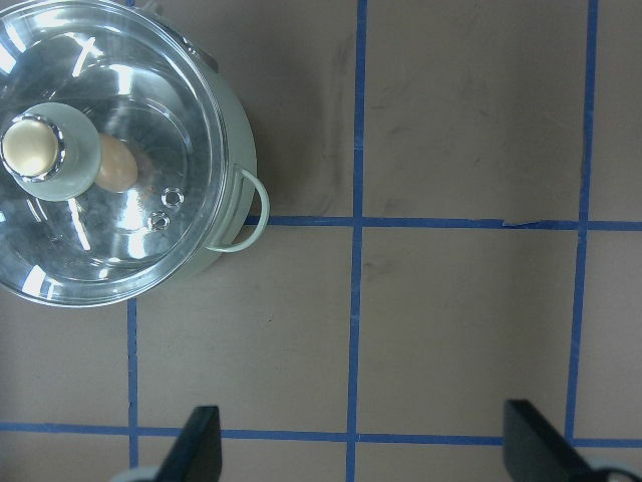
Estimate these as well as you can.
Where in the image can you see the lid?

150,131

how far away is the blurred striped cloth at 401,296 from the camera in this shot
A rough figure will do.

Can't see any blurred striped cloth

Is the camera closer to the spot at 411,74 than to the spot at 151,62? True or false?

False

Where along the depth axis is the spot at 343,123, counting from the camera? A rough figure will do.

19 inches

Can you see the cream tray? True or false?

False

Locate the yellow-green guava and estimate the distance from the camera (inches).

Not in this picture

